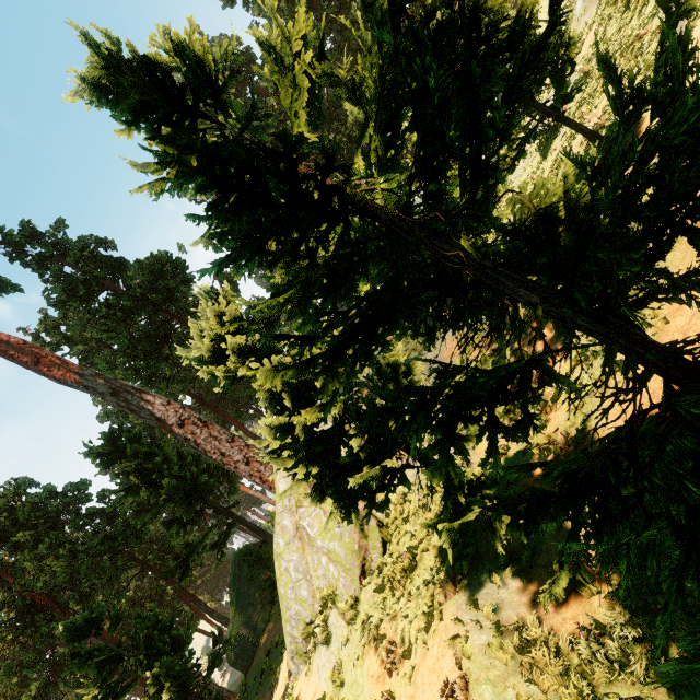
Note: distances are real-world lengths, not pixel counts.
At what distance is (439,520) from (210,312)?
398 centimetres

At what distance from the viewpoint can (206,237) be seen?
2723 mm

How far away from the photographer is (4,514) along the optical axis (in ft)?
86.4

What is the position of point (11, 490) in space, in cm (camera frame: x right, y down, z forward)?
(-2643, 1097, 2733)

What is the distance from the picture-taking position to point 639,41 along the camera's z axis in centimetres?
1270

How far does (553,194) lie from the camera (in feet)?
10.1

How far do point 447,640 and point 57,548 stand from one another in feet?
112

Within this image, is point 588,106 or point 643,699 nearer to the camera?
point 643,699

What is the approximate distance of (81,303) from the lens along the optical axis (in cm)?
2695

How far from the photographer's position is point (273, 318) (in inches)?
100.0

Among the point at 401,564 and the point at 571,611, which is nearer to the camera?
the point at 571,611

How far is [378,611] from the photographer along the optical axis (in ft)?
22.9

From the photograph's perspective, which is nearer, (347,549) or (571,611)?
(571,611)

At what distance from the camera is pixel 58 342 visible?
144ft

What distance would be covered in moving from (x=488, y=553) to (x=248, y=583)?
64.9 ft

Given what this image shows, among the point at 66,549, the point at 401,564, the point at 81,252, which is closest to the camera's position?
the point at 401,564

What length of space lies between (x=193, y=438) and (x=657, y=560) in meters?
17.6

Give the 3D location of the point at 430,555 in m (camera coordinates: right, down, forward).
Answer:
(1.64, 4.20, 7.16)

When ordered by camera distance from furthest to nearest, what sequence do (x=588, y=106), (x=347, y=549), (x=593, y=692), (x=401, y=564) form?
(x=588, y=106) → (x=347, y=549) → (x=401, y=564) → (x=593, y=692)

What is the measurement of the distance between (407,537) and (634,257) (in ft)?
26.8

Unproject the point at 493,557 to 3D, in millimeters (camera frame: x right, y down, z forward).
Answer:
(2331, 3359, 5672)

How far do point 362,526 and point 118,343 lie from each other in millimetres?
21942

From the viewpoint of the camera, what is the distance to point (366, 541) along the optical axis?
8.68 m
